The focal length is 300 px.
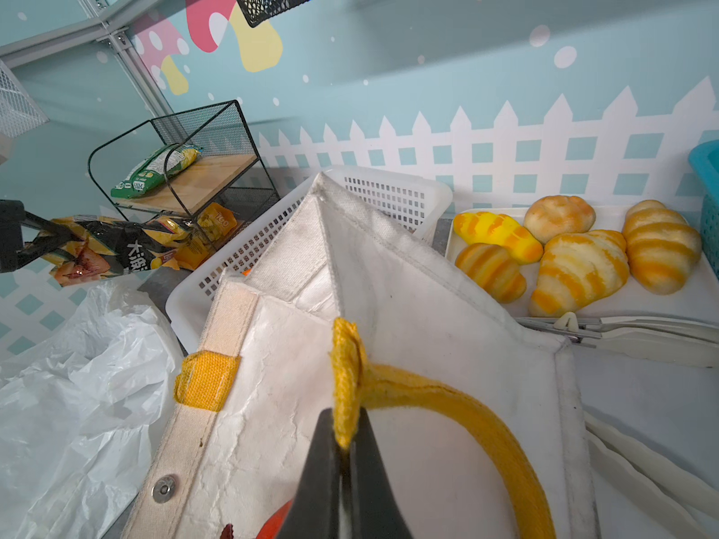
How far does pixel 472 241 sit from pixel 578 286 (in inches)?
5.35

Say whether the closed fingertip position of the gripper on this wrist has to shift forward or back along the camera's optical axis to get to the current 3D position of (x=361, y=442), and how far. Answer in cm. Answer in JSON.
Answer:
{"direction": "back", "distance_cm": 1.8}

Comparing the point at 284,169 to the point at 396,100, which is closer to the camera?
the point at 396,100

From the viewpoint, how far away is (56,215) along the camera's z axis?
581mm

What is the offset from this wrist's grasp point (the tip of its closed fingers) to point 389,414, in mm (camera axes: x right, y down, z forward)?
(17, 6, 24)

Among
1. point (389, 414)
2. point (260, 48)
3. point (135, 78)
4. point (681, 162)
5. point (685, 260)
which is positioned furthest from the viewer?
point (135, 78)

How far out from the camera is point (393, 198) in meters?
0.46

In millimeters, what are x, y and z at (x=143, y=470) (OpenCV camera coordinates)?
(-252, 219, 347)

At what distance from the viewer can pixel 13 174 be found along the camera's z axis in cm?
52.1

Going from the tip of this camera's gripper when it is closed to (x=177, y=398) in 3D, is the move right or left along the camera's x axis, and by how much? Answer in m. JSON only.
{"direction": "left", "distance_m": 0.145}

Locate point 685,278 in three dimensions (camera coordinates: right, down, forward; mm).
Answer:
(336, 8, 329)

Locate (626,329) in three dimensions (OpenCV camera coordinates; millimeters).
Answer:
(249, 52, 297)

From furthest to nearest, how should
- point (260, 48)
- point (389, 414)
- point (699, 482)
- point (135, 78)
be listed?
point (135, 78)
point (260, 48)
point (699, 482)
point (389, 414)

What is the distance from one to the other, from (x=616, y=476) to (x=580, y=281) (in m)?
0.17

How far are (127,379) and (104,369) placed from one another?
0.140 feet

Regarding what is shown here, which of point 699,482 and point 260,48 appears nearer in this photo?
point 699,482

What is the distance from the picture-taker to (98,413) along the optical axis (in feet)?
1.24

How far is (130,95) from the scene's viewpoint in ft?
2.15

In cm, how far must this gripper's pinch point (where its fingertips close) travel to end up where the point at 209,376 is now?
19.4

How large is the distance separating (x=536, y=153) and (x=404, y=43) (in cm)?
23.3

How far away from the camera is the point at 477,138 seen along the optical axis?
0.45m

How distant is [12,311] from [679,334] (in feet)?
3.25

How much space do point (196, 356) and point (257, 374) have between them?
0.05 m

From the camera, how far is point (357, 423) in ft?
0.27

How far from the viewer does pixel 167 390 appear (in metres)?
0.37

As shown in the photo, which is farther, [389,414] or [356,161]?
[356,161]

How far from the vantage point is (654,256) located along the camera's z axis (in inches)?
13.34
